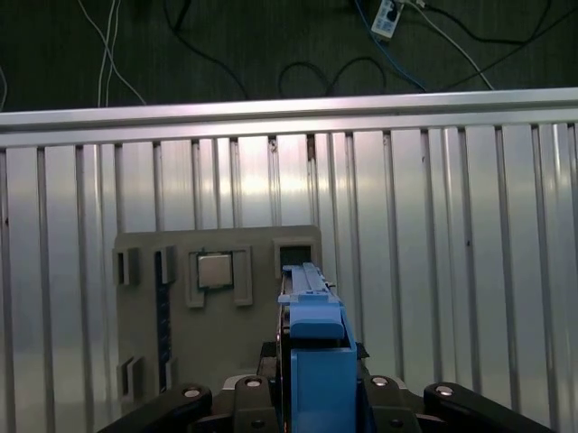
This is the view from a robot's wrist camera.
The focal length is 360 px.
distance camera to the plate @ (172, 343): 35.6 cm
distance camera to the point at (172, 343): 35.6 cm
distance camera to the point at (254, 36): 121.9 cm
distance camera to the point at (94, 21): 122.3 cm
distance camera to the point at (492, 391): 36.9 cm
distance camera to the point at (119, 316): 35.5 cm
